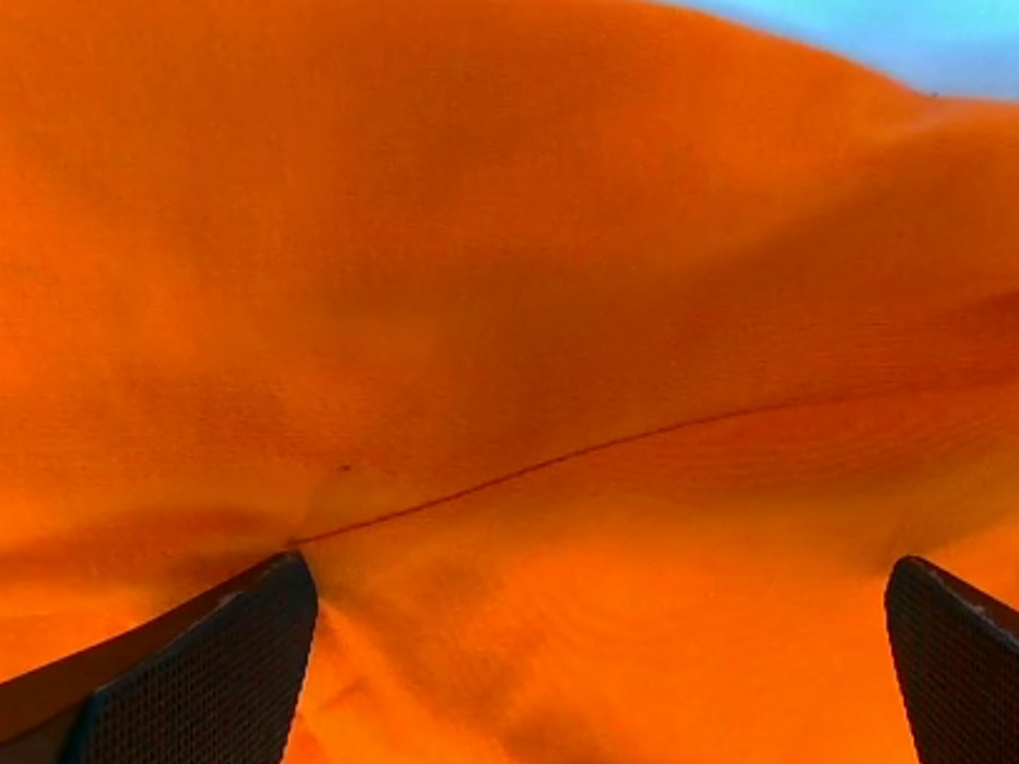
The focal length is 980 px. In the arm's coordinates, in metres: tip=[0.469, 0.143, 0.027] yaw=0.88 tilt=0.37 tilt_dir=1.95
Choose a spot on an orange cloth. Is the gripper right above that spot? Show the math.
Orange cloth: pixel (612, 324)
Going straight down, the gripper lands at: (593, 568)
Offset right in the picture ≈ 0.003 m
Offset up in the picture ≈ 0.040 m
Picture right, in the arm's axes = (cos(yaw), sin(yaw)) = (cos(0.88), sin(0.88)) = (0.637, 0.771)
Picture up, in the arm's axes = (-sin(yaw), cos(yaw)) = (-0.771, 0.637)
Move = offset right * picture right + offset up * picture up = 0.003 * (0.637, 0.771) + 0.040 * (-0.771, 0.637) = (-0.029, 0.028) m
Target = tip + move = (0.469, 0.143) + (-0.029, 0.028) = (0.440, 0.171) m
Length of the move = sqrt((-0.029)^2 + 0.028^2) = 0.040 m
Lined up (within 0.02 m)? 0.040 >= 0.02, so no
